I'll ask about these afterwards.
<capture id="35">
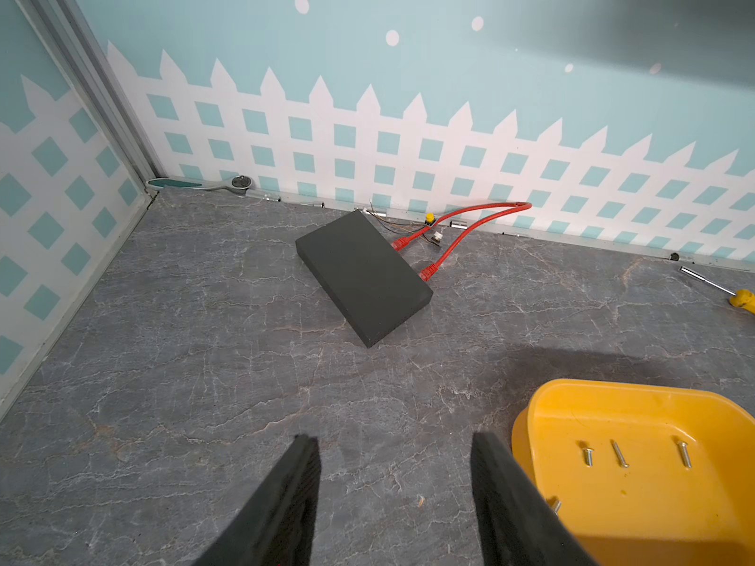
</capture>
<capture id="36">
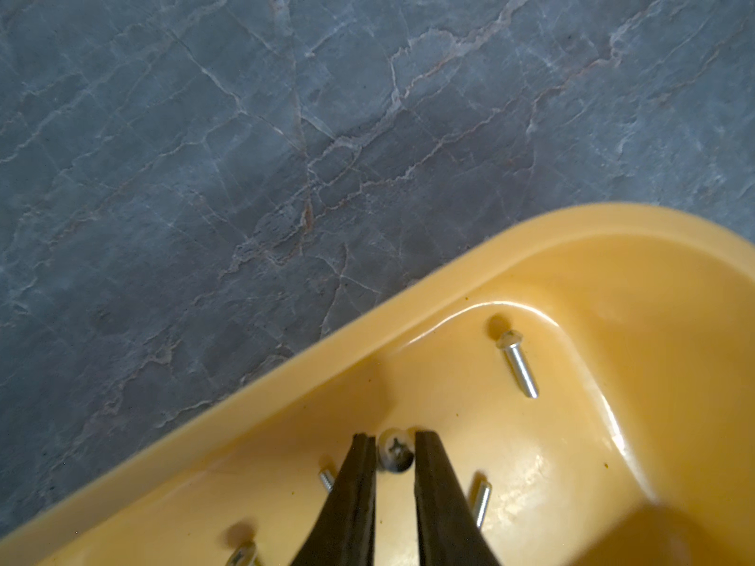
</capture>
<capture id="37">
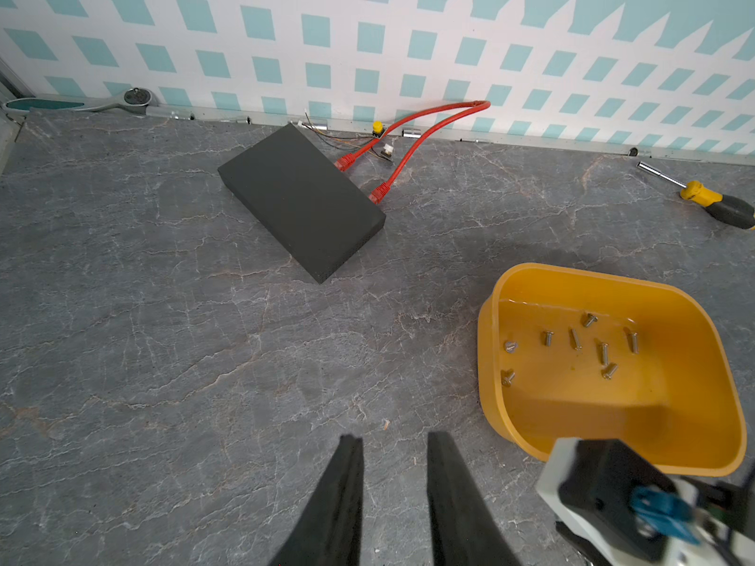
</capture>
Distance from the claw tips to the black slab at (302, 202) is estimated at twenty-nine centimetres.
